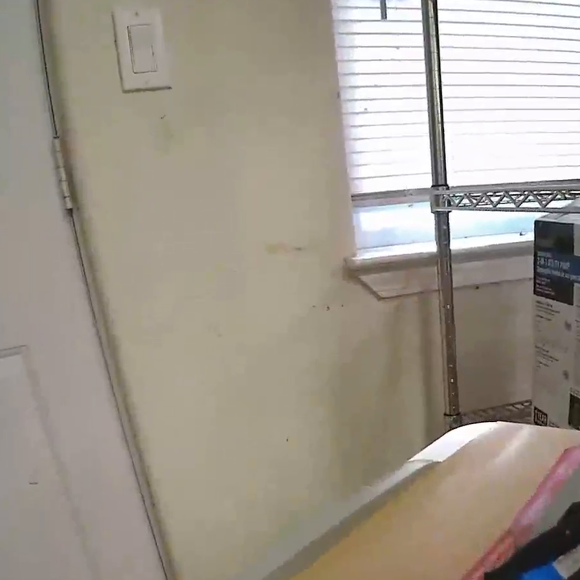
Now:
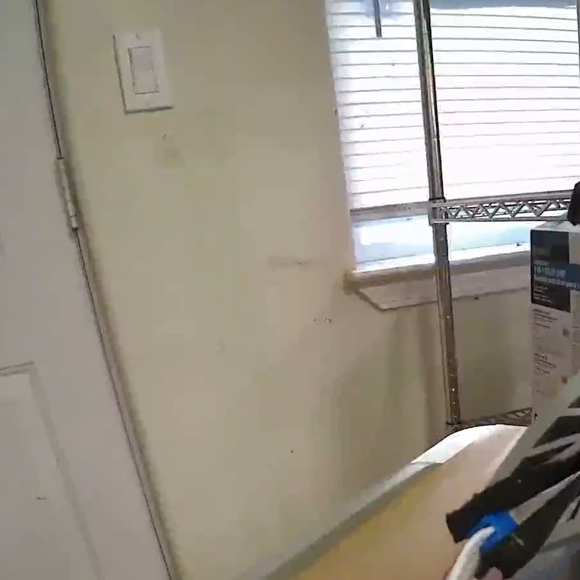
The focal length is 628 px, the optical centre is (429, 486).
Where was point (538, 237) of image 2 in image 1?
[542, 227]
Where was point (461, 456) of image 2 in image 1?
[462, 453]
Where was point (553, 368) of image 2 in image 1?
[555, 361]
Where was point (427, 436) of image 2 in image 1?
[424, 428]
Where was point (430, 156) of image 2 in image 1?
[433, 142]
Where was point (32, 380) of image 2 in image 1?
[24, 363]
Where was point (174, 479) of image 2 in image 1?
[168, 466]
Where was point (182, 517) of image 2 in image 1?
[175, 504]
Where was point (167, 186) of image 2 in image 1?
[165, 167]
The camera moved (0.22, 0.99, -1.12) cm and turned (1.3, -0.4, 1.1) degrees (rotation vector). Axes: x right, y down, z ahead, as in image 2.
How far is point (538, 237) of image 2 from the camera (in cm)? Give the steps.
Match in image 1: (542, 227)
Lens distortion: small
Corrected for the turn = (542, 227) rotated by (-1.3, 0.4, -1.1) degrees = (541, 241)
Parallax in y = 241 − 237 = 4 px, too small to triangulate
Estimated depth ≈ 87.3 cm
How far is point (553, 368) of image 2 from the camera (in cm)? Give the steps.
Match in image 1: (555, 361)
Lens distortion: small
Corrected for the turn = (555, 361) rotated by (-1.3, 0.4, -1.1) degrees = (557, 373)
Parallax in y = 373 − 368 = 5 px, too small to triangulate
Estimated depth ≈ 91.1 cm
